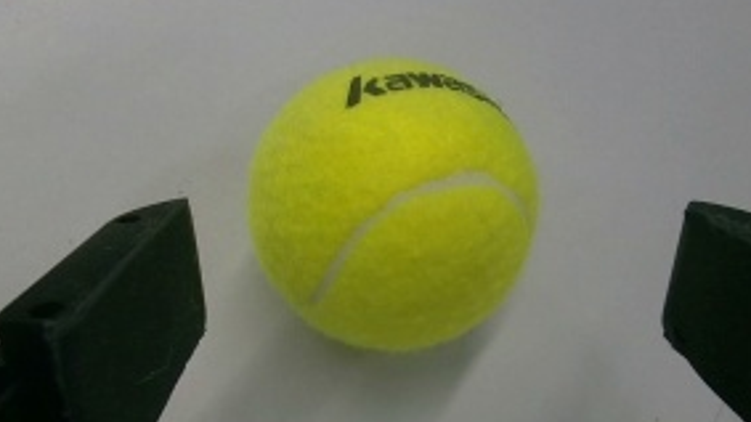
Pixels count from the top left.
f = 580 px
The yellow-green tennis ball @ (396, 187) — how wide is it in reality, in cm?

about 6.1 cm

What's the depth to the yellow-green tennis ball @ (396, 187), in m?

about 0.107 m

